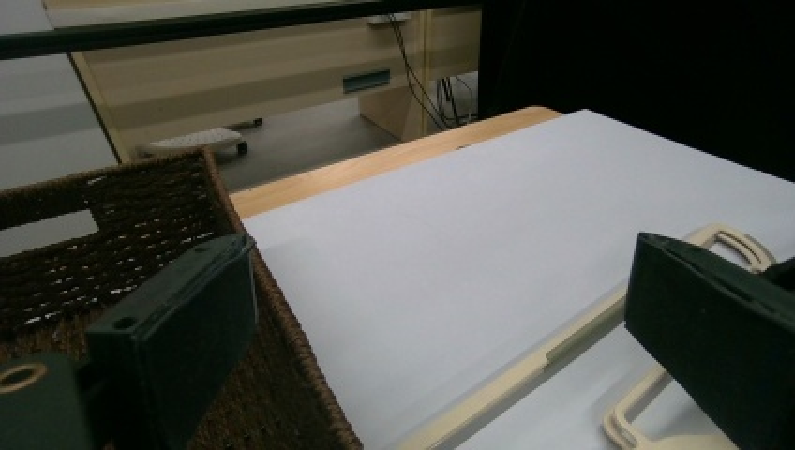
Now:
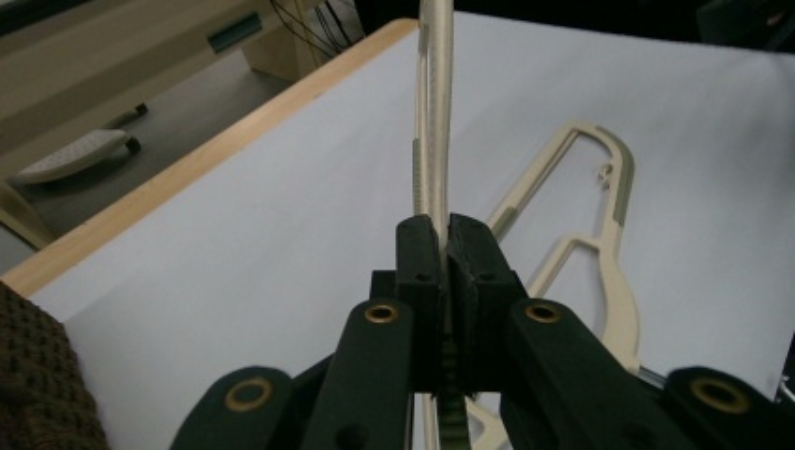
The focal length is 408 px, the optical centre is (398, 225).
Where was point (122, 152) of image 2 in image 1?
[231, 151]
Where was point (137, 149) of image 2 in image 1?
[244, 152]
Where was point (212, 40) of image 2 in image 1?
[346, 82]
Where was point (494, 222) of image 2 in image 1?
hidden
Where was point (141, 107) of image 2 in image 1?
[258, 120]
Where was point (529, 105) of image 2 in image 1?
[668, 204]
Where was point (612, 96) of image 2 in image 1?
[751, 217]
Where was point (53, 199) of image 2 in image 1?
hidden
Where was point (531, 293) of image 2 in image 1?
hidden
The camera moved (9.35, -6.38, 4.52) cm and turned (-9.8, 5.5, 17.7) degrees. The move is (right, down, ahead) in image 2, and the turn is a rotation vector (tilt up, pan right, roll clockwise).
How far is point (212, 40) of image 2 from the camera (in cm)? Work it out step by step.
Match in image 1: (346, 82)
Lens distortion: small
With the camera's turn undone = (346, 82) rotated by (9.8, -5.5, -17.7) degrees = (244, 27)
Shift in x = 244 - 212 = 32 px
Pixels from centre = 244 - 398 = -154 px
Depth = (focal length * move right - pixels from centre * move ahead) / shift = (408 * 9.35 - (-154) * 4.52) / 32 = (3814.8 - (-696.08)) / 32 = 4510.88 / 32 = 141.0 cm
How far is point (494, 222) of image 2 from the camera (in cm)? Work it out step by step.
Match in image 1: hidden, so can't triangulate
Depth by eye ≈ 32.9 cm
